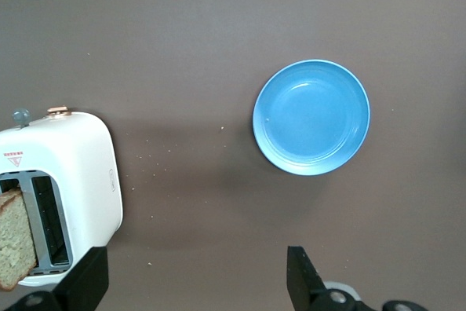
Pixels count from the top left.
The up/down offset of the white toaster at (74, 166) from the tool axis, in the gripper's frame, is 0.004 m up.
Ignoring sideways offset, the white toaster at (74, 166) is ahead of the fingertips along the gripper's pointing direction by 0.231 m.
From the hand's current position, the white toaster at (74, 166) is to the left.
